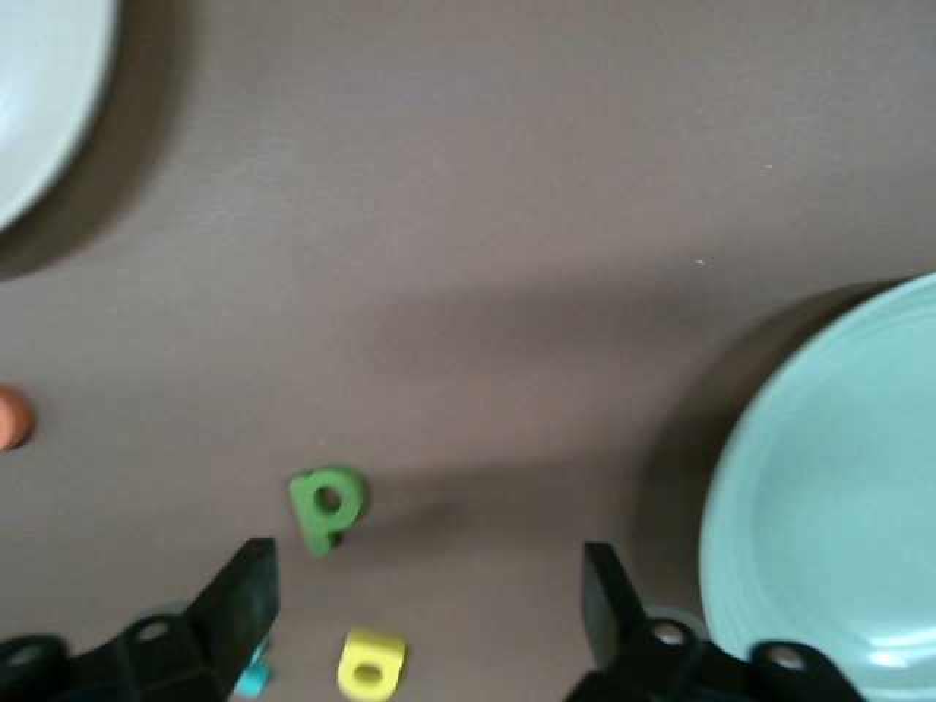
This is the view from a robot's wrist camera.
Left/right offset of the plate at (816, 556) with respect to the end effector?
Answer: right by 5.7 inches
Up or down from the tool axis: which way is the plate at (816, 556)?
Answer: down
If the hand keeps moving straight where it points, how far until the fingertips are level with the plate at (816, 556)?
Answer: 1.9 inches
